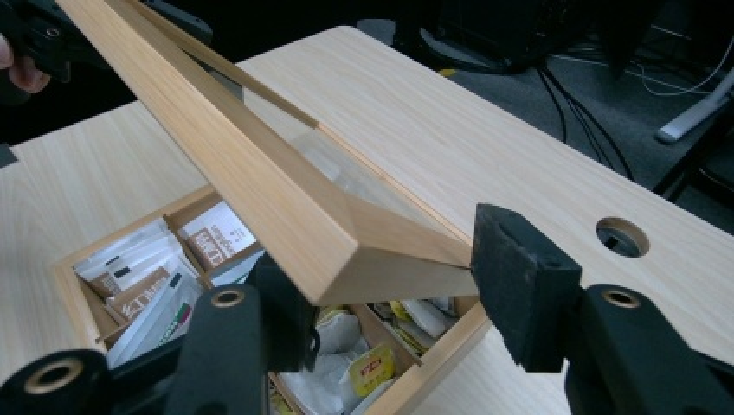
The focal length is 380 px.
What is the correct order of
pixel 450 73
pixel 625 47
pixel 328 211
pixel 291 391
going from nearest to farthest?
1. pixel 328 211
2. pixel 291 391
3. pixel 625 47
4. pixel 450 73

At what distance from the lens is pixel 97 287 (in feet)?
0.899

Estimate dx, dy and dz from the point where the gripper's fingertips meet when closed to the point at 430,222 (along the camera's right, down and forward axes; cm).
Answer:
(4.1, 0.2, 17.7)

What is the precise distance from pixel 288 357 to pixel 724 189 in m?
0.990

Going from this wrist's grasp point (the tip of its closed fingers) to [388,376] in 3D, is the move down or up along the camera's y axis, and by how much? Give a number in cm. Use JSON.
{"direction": "down", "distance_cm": 9.7}

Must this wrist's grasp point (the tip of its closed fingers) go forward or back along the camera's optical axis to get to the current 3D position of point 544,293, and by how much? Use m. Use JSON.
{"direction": "back", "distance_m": 0.042}

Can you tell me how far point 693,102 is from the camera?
62.53 inches

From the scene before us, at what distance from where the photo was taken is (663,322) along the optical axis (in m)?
0.060

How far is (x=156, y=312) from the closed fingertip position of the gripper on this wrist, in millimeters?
187

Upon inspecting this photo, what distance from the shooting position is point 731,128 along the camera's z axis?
763mm

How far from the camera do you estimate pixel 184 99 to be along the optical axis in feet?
0.255

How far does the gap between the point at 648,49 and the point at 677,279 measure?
2.052 meters

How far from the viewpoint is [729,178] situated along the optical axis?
2.413 feet

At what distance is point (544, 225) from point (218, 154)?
376 mm

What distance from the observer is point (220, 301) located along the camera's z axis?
0.067 meters

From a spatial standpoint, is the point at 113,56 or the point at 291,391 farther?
the point at 291,391

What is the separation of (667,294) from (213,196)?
1.329 ft

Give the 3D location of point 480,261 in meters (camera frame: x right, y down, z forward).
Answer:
(0.029, 0.013, 0.093)

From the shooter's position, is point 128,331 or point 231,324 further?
point 128,331

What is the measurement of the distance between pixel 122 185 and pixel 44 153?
13.0 cm

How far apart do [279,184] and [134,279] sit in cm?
27.5

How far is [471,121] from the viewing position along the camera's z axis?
0.491m

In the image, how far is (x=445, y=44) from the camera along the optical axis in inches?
71.05

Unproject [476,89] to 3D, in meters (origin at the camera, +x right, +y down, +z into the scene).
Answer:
(0.492, -0.527, 1.653)

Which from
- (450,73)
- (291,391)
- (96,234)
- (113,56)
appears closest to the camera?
(113,56)

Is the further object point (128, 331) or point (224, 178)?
point (128, 331)

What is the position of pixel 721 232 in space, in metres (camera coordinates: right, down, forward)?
(0.359, 0.025, 0.377)
